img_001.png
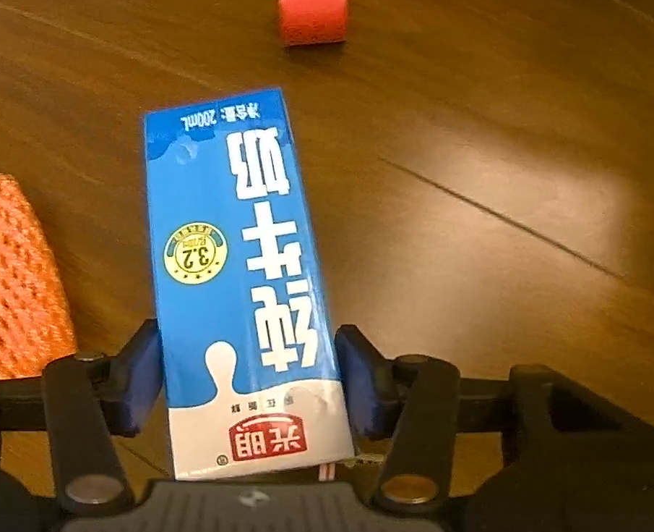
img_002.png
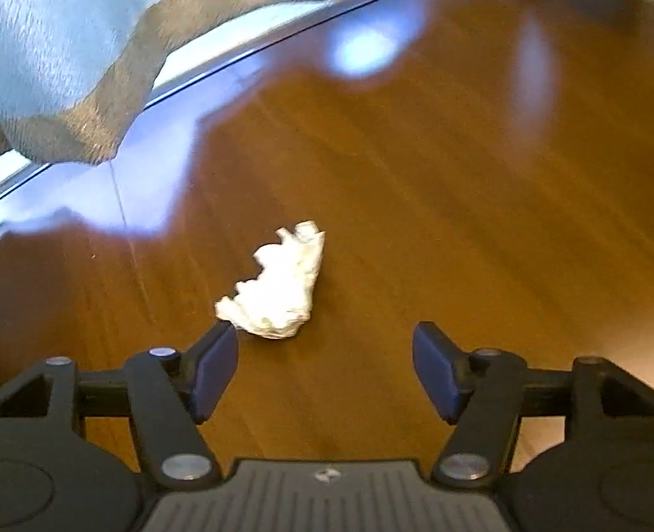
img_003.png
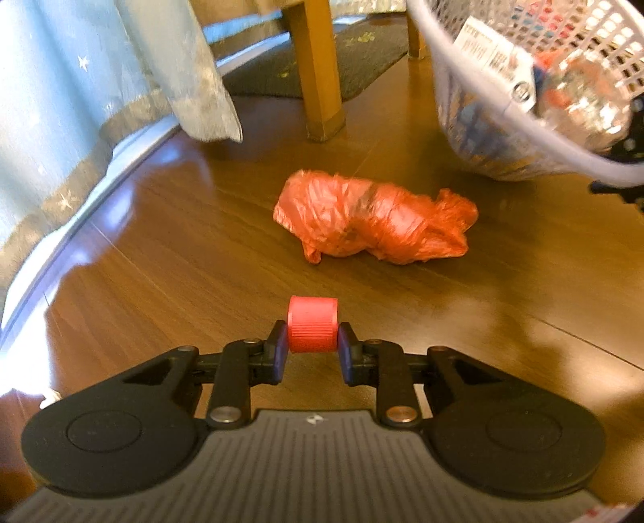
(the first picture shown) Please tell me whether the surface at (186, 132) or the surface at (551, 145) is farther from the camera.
The surface at (551, 145)
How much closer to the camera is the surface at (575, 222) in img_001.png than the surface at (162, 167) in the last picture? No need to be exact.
9 inches
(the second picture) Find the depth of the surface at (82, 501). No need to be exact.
2 inches
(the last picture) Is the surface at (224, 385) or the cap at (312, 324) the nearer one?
The surface at (224, 385)
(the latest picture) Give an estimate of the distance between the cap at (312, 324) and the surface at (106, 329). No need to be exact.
10 inches
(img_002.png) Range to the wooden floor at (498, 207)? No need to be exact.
11 inches
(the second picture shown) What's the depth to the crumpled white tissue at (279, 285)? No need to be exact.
10 inches
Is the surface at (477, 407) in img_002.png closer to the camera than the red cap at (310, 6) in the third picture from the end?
Yes
